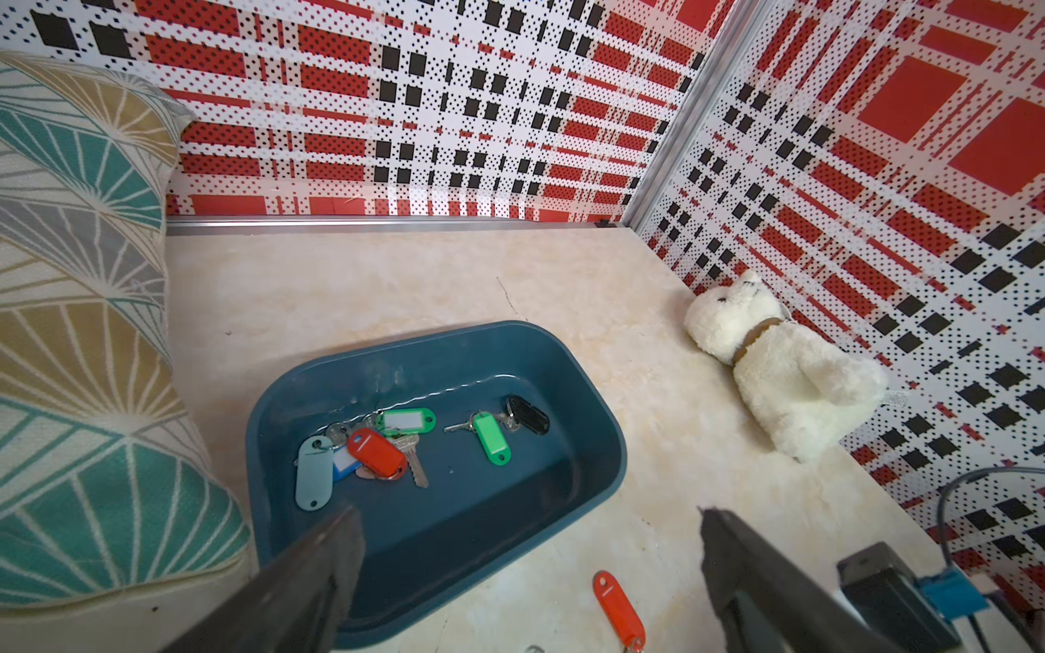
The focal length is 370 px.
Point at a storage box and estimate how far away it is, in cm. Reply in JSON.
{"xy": [480, 521], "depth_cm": 28.4}
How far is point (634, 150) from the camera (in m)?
0.69
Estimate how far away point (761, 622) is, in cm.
7.7
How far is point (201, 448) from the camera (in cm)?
18.8
